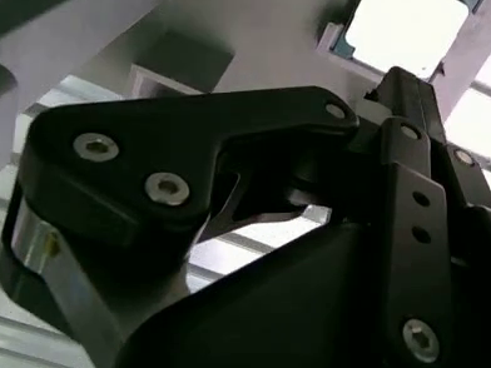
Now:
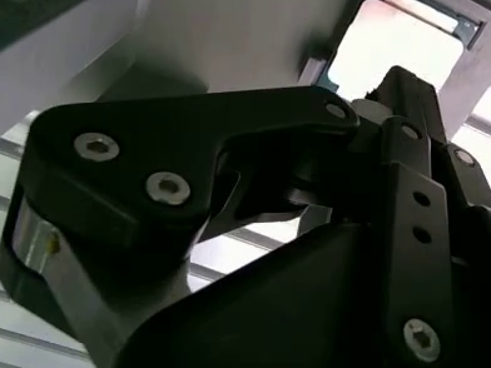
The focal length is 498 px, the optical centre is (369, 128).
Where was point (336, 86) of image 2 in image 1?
[352, 49]
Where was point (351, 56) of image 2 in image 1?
[367, 21]
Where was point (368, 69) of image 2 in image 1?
[382, 32]
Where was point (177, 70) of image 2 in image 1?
[205, 36]
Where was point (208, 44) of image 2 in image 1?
[235, 11]
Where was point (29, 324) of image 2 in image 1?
hidden
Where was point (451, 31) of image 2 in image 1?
out of view
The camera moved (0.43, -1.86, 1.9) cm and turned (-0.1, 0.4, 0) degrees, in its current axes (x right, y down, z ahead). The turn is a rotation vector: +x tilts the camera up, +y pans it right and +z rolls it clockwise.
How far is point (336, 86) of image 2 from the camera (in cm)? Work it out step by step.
Match in image 1: (352, 49)
Lens distortion: small
With the camera's turn undone = (352, 49) rotated by (0.1, -0.4, 0) degrees = (349, 48)
Shift in y = 48 - 86 = -38 px
Pixels from centre = 48 - 128 = -80 px
Depth = (focal length * move down - pixels from centre * move ahead) / shift = (498 * (-1.86) - (-80) * 1.9) / (-38) = (-926.28 - (-152)) / (-38) = -774.28 / (-38) = 20.4 cm
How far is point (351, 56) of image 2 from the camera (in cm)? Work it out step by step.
Match in image 1: (367, 21)
Lens distortion: small
With the camera's turn undone = (367, 21) rotated by (0.1, -0.4, 0) degrees = (364, 20)
Shift in y = 20 - 56 = -36 px
Pixels from centre = 20 - 128 = -108 px
Depth = (focal length * move down - pixels from centre * move ahead) / shift = (498 * (-1.86) - (-108) * 1.9) / (-36) = (-926.28 - (-205.2)) / (-36) = -721.08 / (-36) = 20.0 cm
